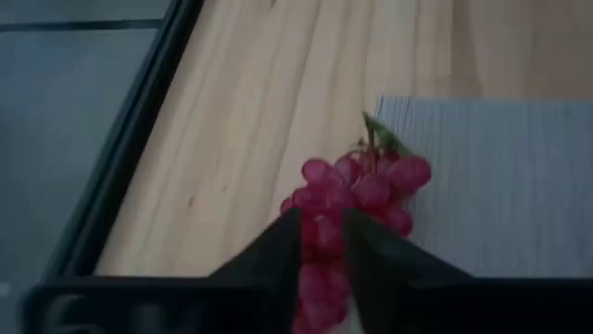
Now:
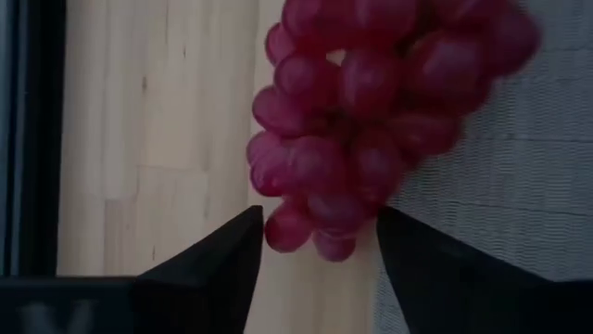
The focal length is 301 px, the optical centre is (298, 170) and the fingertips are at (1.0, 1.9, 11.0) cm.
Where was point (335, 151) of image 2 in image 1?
[318, 272]
